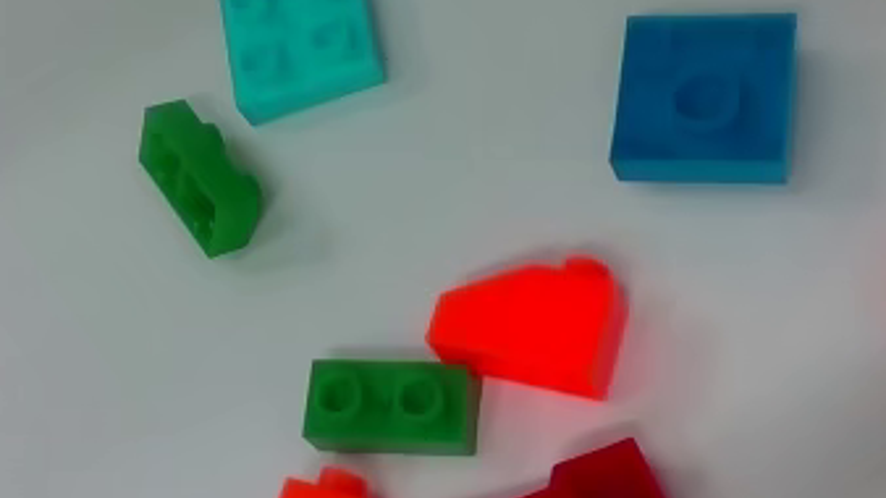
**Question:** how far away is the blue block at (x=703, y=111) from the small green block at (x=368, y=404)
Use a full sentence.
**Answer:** The distance from the small green block at (x=368, y=404) to the blue block at (x=703, y=111) is 0.084 m.

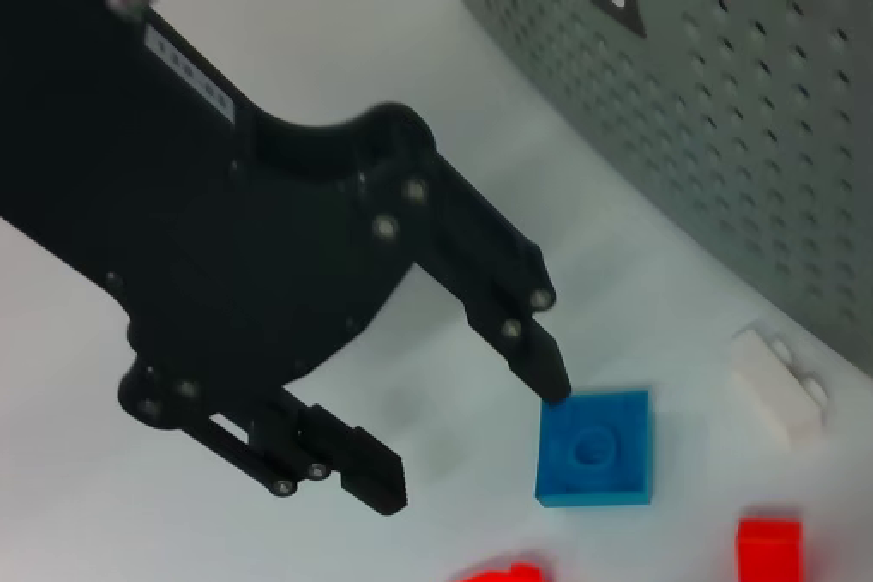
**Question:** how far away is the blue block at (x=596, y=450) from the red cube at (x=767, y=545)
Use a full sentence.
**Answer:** The distance from the red cube at (x=767, y=545) to the blue block at (x=596, y=450) is 0.055 m.

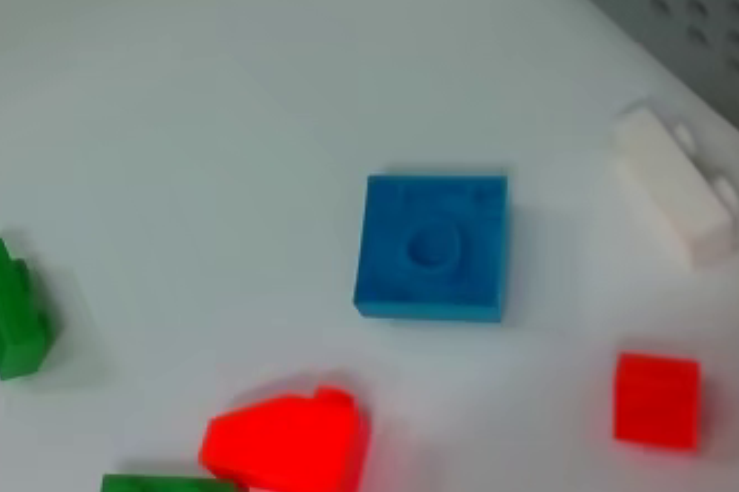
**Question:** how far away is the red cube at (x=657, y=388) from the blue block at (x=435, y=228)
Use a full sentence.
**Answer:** The distance from the blue block at (x=435, y=228) to the red cube at (x=657, y=388) is 0.059 m.

